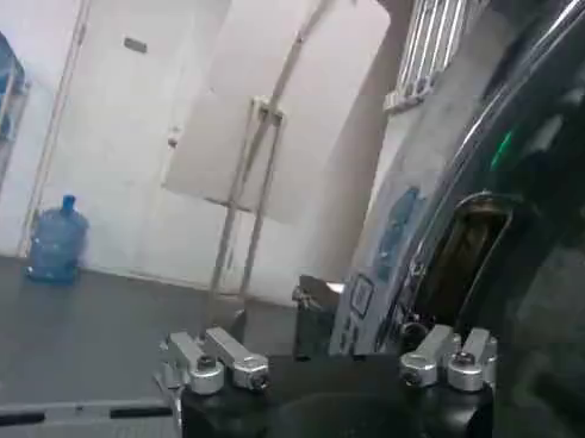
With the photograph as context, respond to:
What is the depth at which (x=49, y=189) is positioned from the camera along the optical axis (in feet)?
8.977

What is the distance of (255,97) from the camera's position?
1378 mm

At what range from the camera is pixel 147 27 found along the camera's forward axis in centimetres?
293.2

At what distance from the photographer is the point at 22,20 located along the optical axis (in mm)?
2686

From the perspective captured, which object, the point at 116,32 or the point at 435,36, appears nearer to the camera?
the point at 435,36

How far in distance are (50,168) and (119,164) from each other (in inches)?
17.51

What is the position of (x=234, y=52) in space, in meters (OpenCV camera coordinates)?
(-0.194, -0.553, 1.305)

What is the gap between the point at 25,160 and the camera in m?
2.693

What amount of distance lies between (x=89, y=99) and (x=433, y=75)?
237.5 cm

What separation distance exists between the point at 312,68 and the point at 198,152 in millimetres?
523

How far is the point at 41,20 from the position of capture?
2721mm

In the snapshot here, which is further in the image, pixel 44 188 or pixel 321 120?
pixel 44 188

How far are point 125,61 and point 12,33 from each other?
2.314 ft

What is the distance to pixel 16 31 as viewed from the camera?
8.780 ft

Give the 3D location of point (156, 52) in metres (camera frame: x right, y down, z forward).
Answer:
(-1.022, -1.249, 2.957)

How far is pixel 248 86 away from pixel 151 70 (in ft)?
6.375

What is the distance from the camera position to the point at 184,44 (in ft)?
9.885

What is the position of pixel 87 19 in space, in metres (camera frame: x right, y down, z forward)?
(-1.463, -1.423, 2.809)

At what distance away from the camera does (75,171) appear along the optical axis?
280.0 centimetres

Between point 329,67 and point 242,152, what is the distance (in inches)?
18.35

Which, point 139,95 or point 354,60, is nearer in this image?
point 354,60
